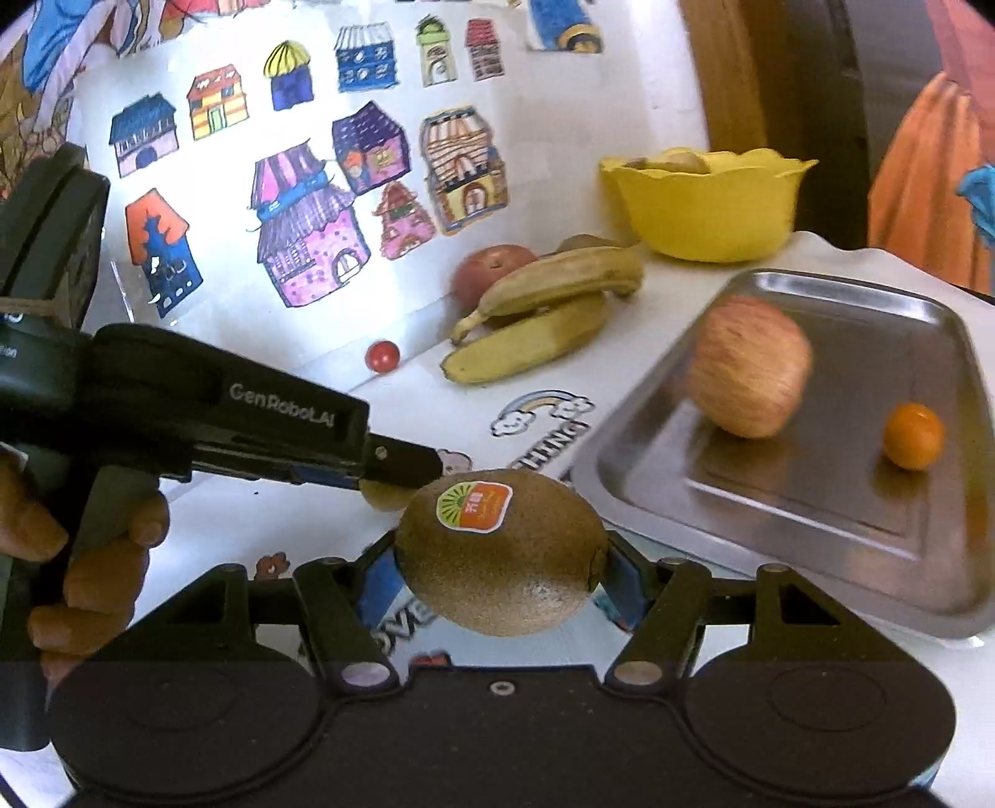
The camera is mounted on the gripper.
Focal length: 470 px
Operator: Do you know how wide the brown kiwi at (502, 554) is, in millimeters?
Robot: ~55 mm
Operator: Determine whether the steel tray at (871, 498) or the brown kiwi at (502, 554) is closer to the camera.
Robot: The brown kiwi
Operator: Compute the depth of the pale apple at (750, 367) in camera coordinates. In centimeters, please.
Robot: ~17.8 cm
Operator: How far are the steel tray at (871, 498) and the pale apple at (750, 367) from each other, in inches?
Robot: ~3.4 in
